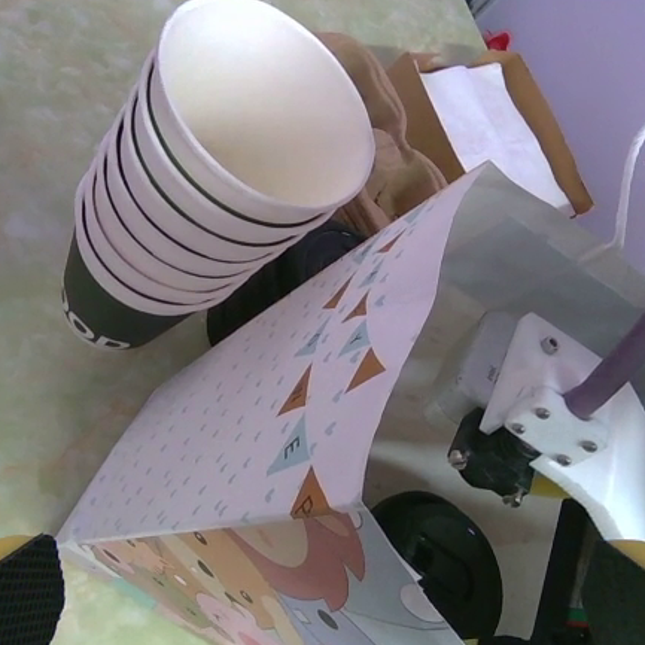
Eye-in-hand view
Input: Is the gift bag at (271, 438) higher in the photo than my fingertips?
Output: yes
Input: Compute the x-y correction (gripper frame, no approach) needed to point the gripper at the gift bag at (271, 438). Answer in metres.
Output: left by 0.014, down by 0.030
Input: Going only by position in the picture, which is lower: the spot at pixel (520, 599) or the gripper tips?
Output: the spot at pixel (520, 599)
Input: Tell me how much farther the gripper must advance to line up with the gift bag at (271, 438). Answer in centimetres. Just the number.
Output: 6.1
